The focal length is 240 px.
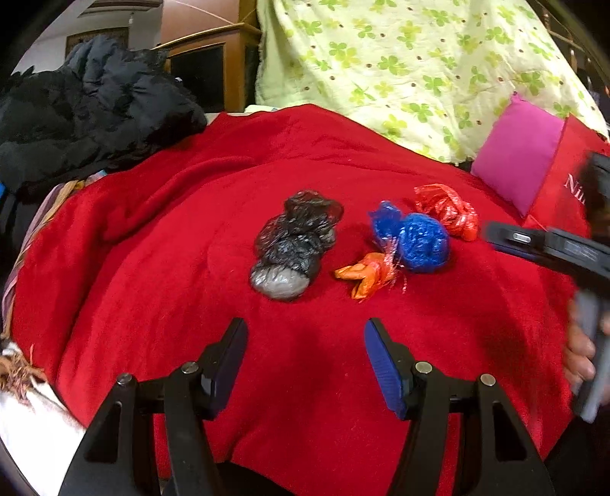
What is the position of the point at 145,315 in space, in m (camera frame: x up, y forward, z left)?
(-0.055, 0.198, 0.165)

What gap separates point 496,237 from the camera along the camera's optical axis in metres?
0.150

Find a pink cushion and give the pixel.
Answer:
(515,157)

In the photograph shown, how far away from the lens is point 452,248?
29.4 centimetres

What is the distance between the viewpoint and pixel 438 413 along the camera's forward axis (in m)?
0.050

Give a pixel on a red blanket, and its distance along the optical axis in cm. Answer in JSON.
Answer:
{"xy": [172, 237], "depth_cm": 27.9}

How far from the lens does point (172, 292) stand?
220 millimetres

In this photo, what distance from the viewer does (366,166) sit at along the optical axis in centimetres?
48.4

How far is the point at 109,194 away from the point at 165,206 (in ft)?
0.336

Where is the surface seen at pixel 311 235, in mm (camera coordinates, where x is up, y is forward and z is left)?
(26, 228, -6)

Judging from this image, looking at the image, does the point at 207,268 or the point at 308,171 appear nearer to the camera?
the point at 207,268

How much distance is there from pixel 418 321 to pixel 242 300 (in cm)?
17.6

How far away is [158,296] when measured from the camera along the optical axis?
0.215m

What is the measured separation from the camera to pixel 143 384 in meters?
0.064

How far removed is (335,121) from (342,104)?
0.724ft

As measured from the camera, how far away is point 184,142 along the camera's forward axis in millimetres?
443

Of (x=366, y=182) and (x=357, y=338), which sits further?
(x=366, y=182)

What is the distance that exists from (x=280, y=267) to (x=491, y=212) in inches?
19.31

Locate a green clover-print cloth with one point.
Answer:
[400,65]
